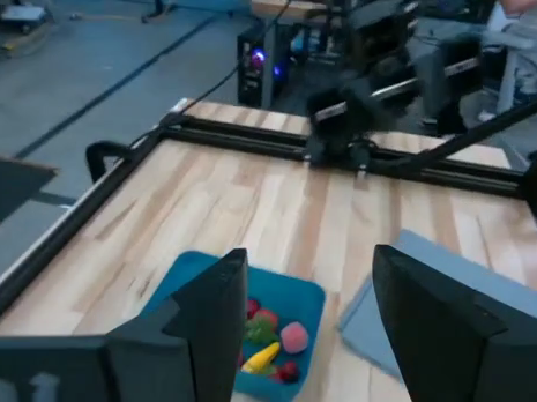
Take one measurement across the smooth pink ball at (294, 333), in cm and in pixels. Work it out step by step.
Physical size ≈ 3.3 cm
Edges: (294, 322), (294, 352)
Size in pixels = 352 − 322 = 30 px
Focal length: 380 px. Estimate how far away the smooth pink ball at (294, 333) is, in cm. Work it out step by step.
Distance = focal length × physical size / size in pixels = 380 × 3.3 / 30 = 41.8 cm
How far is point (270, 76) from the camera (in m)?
2.095
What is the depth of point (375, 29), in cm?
38.4
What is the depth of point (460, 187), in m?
0.716
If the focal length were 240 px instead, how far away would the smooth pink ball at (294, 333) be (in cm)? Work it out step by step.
Distance = focal length × physical size / size in pixels = 240 × 3.3 / 30 = 26.4 cm
